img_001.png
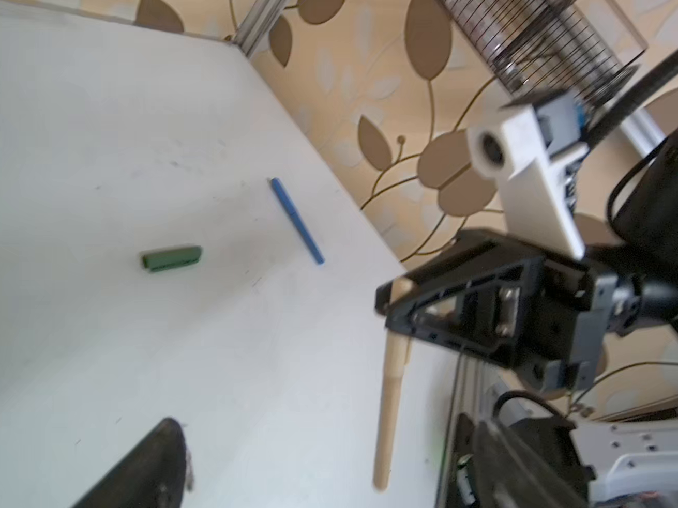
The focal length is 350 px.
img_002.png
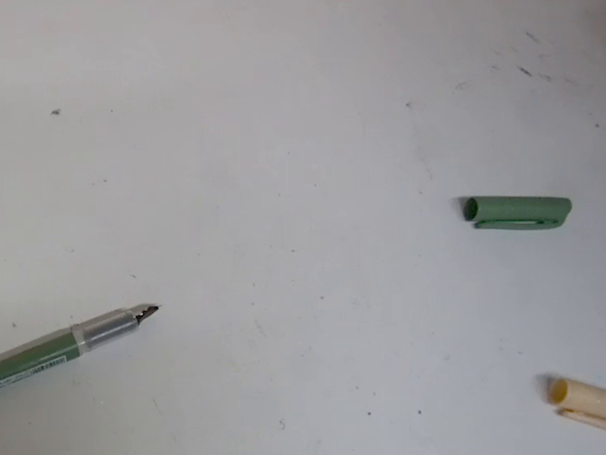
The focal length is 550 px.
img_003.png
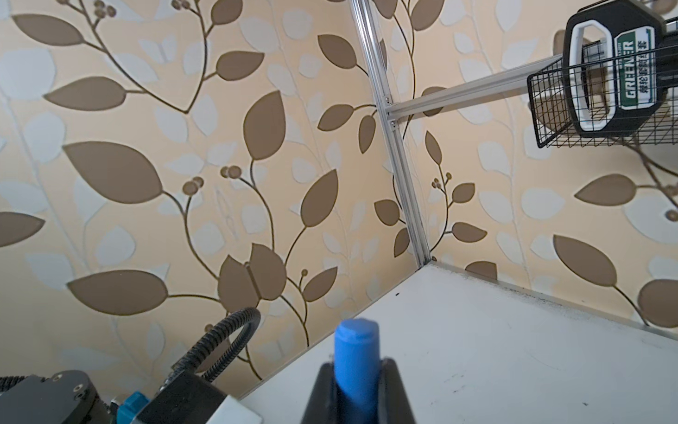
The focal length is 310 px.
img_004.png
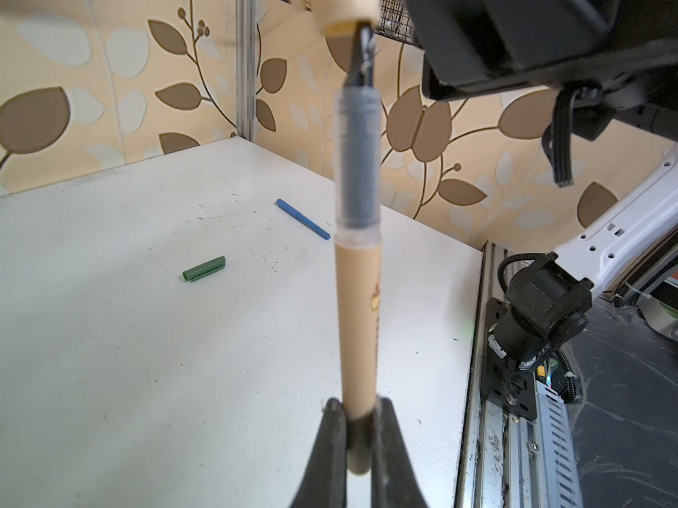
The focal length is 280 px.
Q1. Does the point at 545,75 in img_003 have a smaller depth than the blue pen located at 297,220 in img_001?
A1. Yep.

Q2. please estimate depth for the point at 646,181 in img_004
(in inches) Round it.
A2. About 12 inches.

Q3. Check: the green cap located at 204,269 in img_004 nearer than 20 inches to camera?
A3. Yep.

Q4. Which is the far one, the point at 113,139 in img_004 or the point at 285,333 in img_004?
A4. The point at 113,139 in img_004.

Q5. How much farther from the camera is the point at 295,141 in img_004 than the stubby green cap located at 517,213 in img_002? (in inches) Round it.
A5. 17 inches.

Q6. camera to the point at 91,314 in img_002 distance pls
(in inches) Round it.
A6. About 10 inches.

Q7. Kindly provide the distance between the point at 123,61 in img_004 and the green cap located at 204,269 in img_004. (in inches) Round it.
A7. About 16 inches.

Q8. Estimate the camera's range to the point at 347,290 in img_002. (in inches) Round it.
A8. About 12 inches.

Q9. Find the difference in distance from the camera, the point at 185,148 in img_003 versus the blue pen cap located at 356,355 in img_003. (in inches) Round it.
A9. About 22 inches.

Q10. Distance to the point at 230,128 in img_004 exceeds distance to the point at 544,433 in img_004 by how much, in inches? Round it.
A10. About 19 inches.

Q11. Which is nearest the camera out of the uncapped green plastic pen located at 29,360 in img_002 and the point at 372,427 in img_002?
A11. The uncapped green plastic pen located at 29,360 in img_002.

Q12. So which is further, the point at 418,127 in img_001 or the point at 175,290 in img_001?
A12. The point at 418,127 in img_001.

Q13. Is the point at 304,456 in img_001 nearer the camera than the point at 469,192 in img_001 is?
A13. Yep.

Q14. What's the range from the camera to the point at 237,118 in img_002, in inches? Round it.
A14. About 14 inches.

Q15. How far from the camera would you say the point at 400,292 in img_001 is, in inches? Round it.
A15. About 8 inches.

